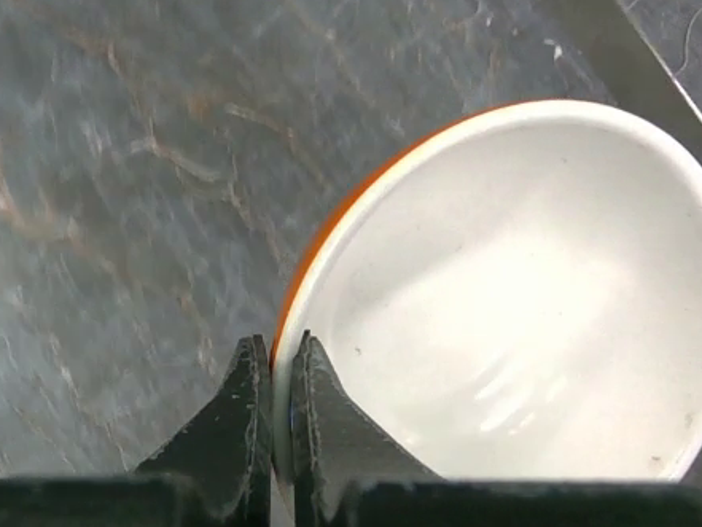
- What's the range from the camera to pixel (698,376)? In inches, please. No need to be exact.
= 7
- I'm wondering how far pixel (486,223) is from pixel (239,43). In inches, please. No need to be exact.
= 7
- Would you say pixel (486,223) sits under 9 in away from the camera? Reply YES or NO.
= YES
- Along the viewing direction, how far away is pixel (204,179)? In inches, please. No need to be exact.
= 12
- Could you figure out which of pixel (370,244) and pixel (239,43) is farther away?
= pixel (239,43)
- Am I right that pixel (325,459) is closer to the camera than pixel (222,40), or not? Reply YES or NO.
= YES
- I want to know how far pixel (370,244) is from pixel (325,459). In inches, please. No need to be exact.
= 3
